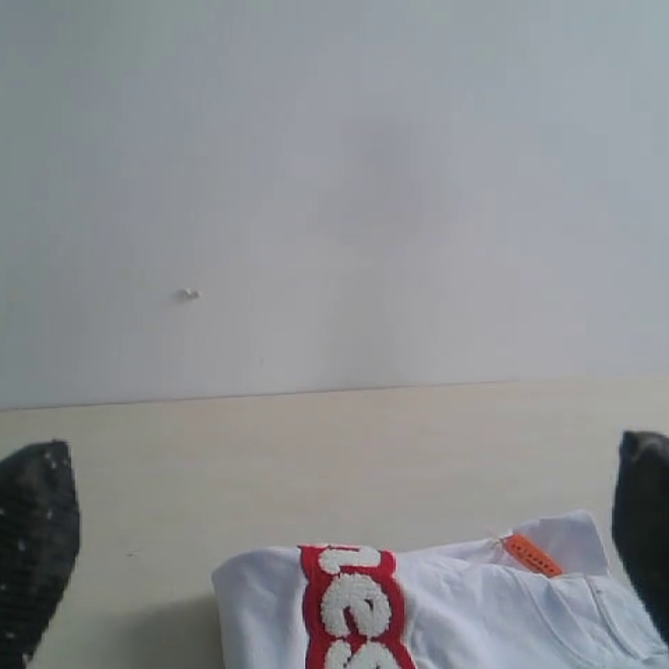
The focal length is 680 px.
(1) Compute the lateral displacement of the logo from the center of the fingertips. I need it in cm. Answer in JSON. Use signs: + is right.
Solution: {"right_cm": 0.9}
(2) In the wrist image, what vertical offset does the logo have from the end effector's pointing axis? I need it in cm. Answer in JSON. Count down as positive.
Solution: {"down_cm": 25.9}
(3) Tell me how much farther the gripper must advance to line up with the logo. I need it in cm. Answer in JSON.
Solution: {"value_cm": 24.5}
